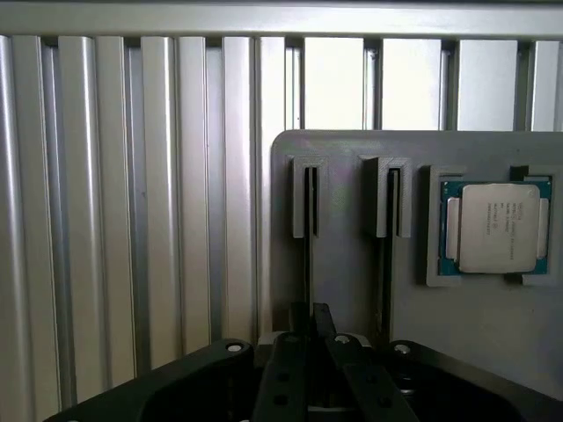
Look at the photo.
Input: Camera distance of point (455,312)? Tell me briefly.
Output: From the viewpoint of this photo, point (455,312) is 17.3cm away.
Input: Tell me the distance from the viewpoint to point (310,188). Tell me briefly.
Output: The depth of point (310,188) is 14.7cm.
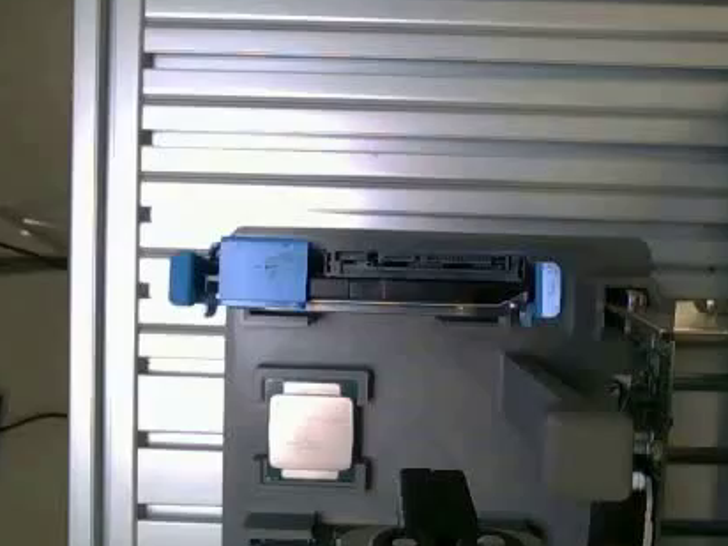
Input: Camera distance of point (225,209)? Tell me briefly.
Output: From the viewpoint of this photo, point (225,209) is 36.7cm away.
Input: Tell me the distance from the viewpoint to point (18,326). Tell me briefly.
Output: The depth of point (18,326) is 121.5cm.
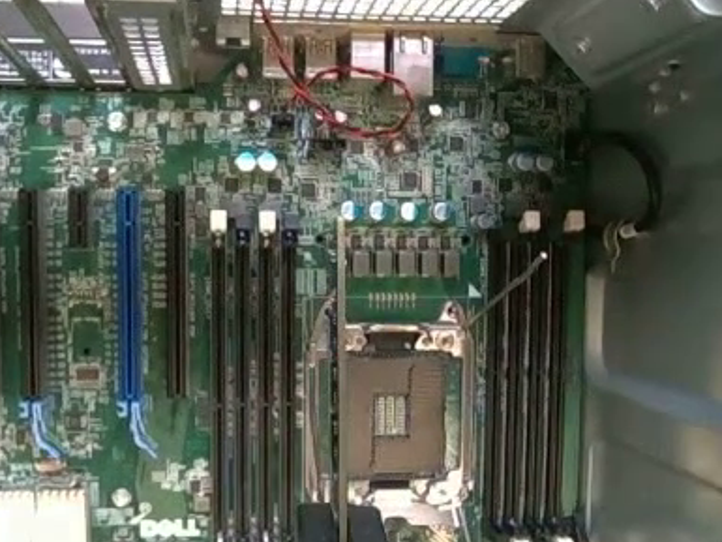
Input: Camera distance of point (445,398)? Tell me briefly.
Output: From the viewpoint of this photo, point (445,398) is 34.4cm away.
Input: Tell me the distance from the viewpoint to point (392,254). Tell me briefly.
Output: The depth of point (392,254) is 33.2cm.
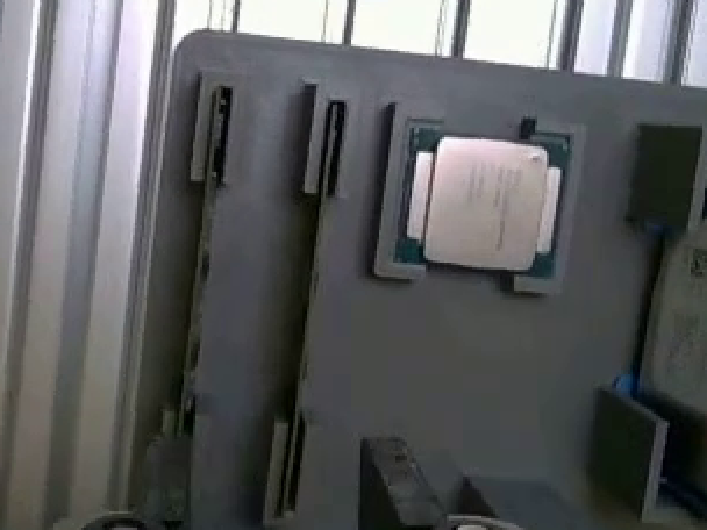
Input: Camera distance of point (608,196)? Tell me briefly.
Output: From the viewpoint of this photo, point (608,196) is 33.1cm away.
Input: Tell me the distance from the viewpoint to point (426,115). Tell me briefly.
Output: The depth of point (426,115) is 30.5cm.
